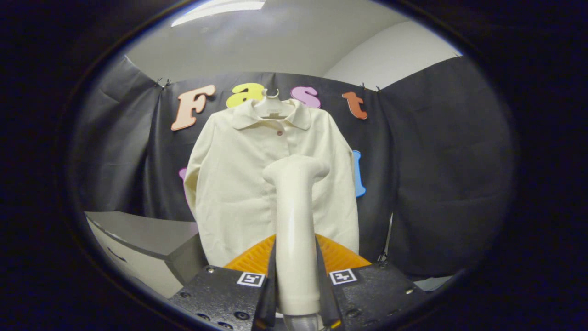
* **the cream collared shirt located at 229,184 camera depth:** 30.8 centimeters
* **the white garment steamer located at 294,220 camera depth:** 12.1 centimeters
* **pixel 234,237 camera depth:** 27.6 centimeters
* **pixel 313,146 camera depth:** 40.3 centimeters
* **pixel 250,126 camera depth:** 36.1 centimeters
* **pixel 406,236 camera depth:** 74.4 centimeters
